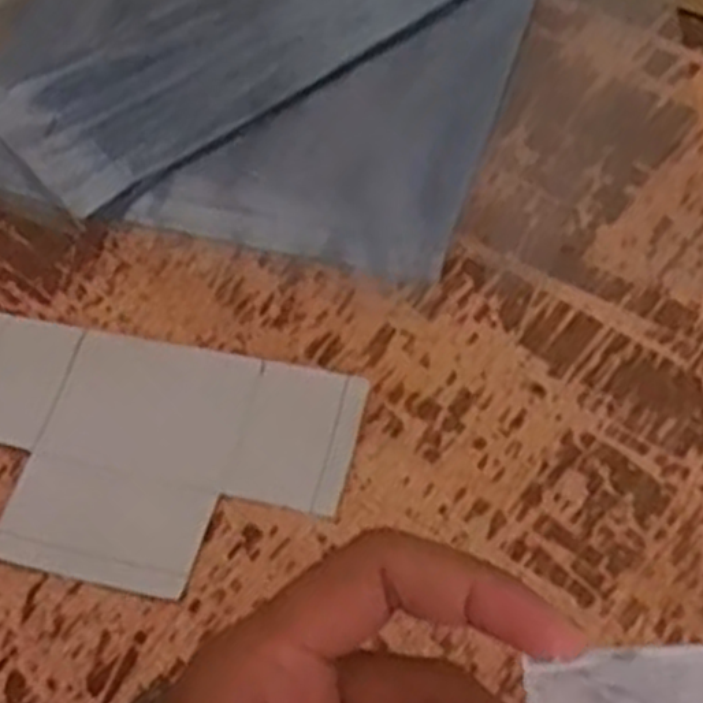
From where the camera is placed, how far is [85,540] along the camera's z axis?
0.394 m

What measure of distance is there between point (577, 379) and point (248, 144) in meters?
0.199

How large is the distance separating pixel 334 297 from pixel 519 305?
0.079 m

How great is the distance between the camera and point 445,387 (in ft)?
1.404

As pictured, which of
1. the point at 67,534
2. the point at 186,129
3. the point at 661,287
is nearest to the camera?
the point at 67,534

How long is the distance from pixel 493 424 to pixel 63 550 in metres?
0.172

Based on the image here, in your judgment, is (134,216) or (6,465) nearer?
(6,465)

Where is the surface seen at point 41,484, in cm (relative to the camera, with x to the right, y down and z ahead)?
(-12.1, 5.2, 41.0)

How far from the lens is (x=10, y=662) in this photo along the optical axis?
36.8cm

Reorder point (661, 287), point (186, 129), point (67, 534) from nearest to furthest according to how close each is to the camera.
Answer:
point (67, 534), point (661, 287), point (186, 129)

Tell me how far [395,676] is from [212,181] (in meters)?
0.298

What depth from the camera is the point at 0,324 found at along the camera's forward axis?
1.479 ft

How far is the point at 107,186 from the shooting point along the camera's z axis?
1.627 feet

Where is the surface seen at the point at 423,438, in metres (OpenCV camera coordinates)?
(0.028, 0.034, 0.414)

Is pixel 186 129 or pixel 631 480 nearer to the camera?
pixel 631 480

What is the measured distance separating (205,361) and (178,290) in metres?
0.051

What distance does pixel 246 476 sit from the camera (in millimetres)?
407

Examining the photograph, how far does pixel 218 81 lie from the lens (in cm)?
53.3

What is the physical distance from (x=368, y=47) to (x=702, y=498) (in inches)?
11.42

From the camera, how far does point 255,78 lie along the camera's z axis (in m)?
0.535

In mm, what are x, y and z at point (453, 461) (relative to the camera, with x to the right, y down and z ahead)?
(39, 43, 408)

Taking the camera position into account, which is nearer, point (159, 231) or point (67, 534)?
point (67, 534)

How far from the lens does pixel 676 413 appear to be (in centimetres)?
41.5
